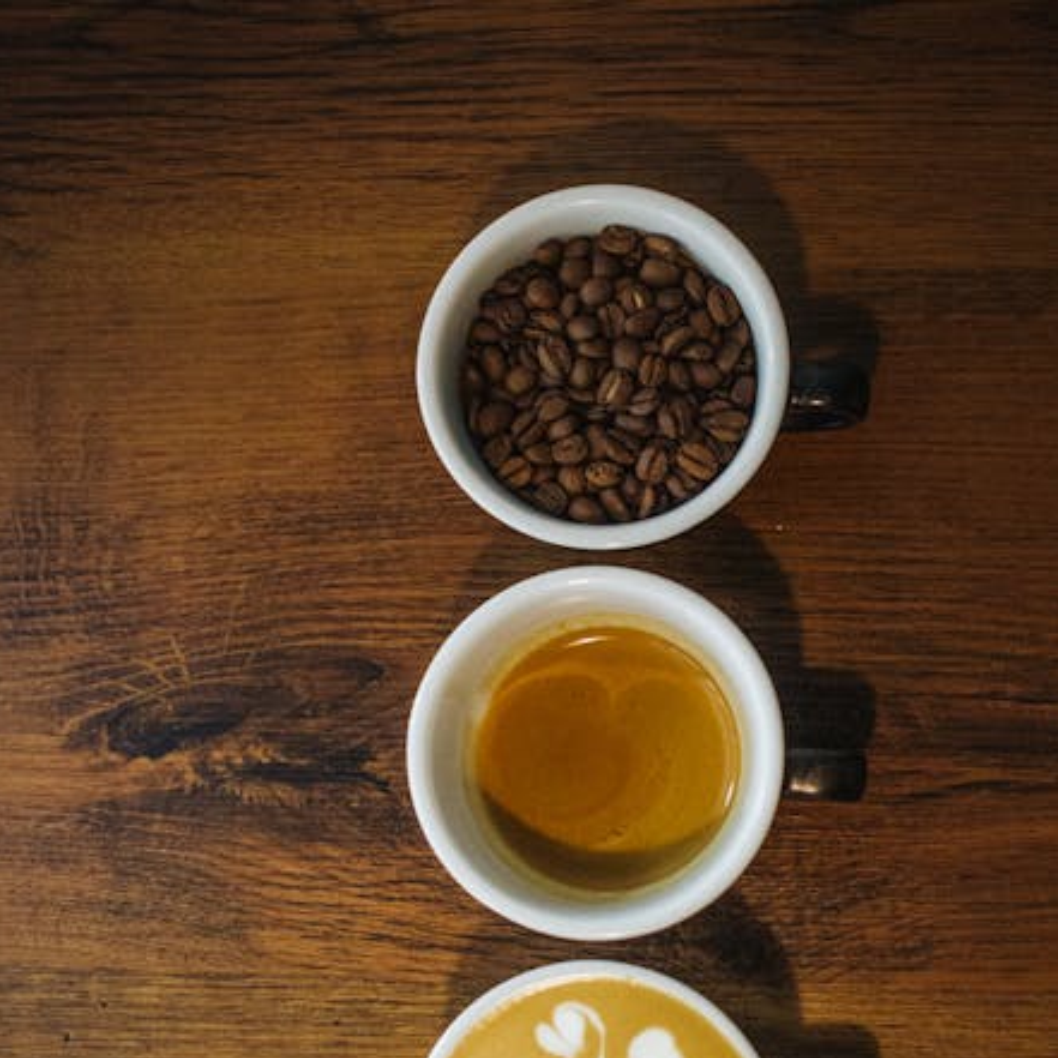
the white ceramic cup located at (466, 701) how wide
A: 5.7 centimetres B: 8.9 centimetres
B: 8.9 centimetres

What's the camera's distance to the white ceramic cup located at (466, 701)?
A: 50.0 centimetres B: 35.1 centimetres C: 71.4 centimetres D: 102.0 centimetres
A: 50.0 centimetres

